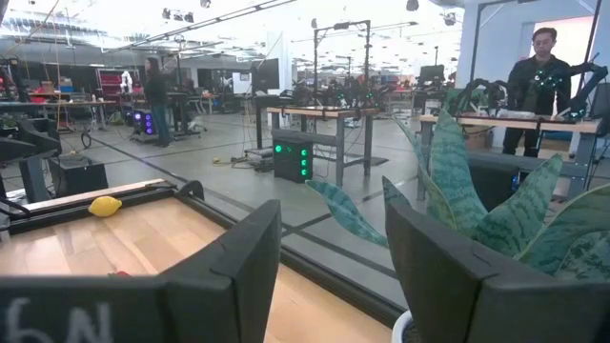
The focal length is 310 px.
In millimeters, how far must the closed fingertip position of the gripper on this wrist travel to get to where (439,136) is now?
192

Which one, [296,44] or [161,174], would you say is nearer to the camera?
[161,174]

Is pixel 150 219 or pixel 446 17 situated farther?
pixel 446 17

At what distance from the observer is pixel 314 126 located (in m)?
3.760

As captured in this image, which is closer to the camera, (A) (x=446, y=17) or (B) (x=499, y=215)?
(B) (x=499, y=215)

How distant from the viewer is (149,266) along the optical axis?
47.5 centimetres

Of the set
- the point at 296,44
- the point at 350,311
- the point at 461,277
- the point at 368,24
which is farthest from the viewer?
the point at 296,44

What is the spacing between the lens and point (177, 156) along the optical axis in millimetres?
4962

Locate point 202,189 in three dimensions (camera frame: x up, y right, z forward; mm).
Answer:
(-45, -255, 770)

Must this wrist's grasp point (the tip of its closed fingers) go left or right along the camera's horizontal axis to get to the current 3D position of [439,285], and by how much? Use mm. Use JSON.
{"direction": "right", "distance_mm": 21}

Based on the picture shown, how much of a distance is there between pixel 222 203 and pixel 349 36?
10.260 ft

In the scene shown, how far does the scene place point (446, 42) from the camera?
4.668 meters

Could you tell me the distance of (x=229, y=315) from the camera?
0.198ft

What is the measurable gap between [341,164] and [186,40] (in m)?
3.517

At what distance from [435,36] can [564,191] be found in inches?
121.45

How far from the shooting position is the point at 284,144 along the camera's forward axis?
3771 millimetres

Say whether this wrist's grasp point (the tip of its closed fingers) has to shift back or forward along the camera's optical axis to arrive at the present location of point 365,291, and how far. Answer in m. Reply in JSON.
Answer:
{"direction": "forward", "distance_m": 0.278}

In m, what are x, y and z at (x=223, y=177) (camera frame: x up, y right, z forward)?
(-0.083, -1.034, 3.932)

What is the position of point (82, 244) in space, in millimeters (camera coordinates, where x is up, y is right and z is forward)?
(-131, -396, 543)

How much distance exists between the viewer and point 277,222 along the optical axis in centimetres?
10.3

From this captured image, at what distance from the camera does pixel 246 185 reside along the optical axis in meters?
3.647

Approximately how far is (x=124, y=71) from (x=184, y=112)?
1119 mm

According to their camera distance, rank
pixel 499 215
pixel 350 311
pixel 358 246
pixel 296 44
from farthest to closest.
pixel 296 44 → pixel 358 246 → pixel 350 311 → pixel 499 215

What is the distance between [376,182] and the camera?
3.723 meters

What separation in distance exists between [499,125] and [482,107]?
51.9 centimetres

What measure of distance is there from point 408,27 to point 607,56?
7.779 feet

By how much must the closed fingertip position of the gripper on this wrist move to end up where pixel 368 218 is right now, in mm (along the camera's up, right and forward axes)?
(-404, 558, 2635)
